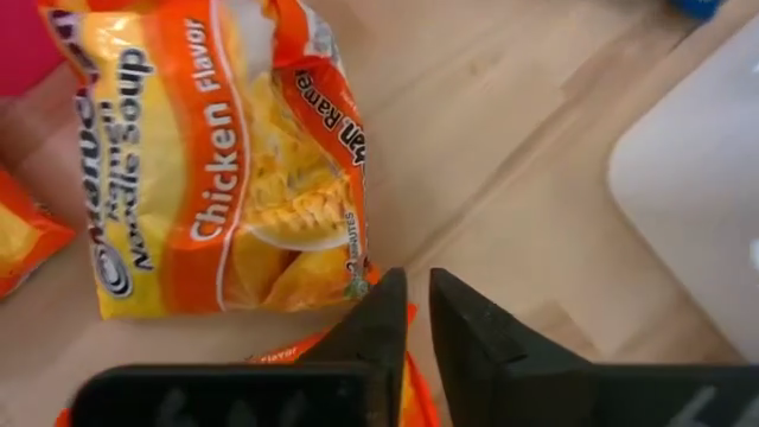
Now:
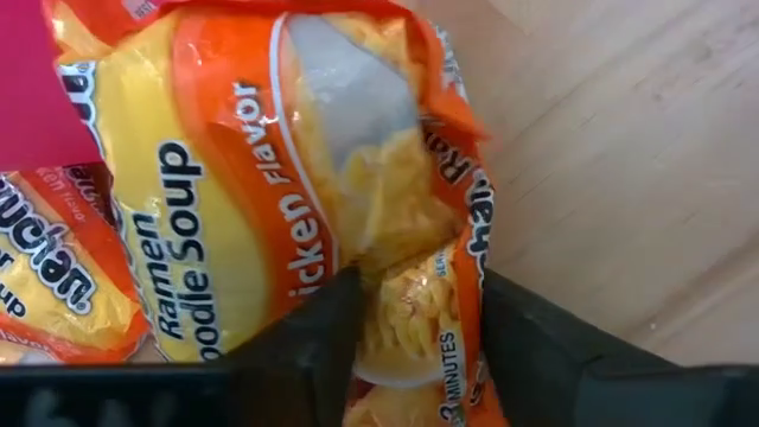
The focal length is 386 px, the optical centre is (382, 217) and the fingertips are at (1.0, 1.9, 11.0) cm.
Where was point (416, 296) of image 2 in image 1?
[326, 190]
